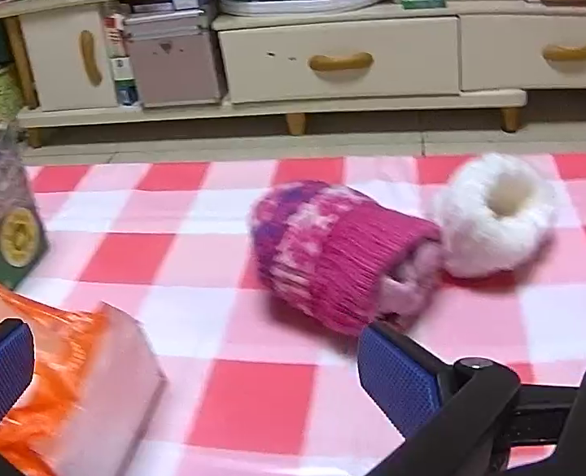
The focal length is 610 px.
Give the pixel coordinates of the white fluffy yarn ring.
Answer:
[496,215]

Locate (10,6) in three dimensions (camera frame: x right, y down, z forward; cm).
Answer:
(-66.8, -55.9, 126.3)

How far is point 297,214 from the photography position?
374mm

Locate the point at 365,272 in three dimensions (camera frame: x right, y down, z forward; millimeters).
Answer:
(41, 19, 339)

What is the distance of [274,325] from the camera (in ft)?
1.29

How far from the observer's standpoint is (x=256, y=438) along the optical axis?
31.9cm

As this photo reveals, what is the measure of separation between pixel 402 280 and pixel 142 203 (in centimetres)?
27.4

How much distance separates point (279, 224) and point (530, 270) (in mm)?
183

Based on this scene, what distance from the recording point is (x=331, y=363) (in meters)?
0.36

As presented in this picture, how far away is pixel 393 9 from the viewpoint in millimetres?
1191

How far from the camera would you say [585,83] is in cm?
121.4

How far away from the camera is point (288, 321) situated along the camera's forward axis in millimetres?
394

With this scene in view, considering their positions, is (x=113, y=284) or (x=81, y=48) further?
(x=81, y=48)

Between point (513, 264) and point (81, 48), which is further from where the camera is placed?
point (81, 48)

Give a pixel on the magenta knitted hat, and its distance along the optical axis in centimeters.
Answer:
[334, 259], 35.0 centimeters

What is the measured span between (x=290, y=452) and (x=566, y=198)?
0.31m

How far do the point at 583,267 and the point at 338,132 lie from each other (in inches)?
40.48

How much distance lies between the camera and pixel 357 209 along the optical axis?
0.37 m

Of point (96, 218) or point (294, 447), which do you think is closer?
point (294, 447)
